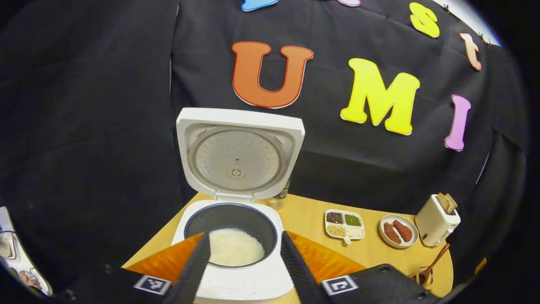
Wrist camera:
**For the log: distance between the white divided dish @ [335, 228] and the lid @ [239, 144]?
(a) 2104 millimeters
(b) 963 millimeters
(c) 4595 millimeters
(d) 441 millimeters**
(d)

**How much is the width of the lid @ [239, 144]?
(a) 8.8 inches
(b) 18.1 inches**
(a)

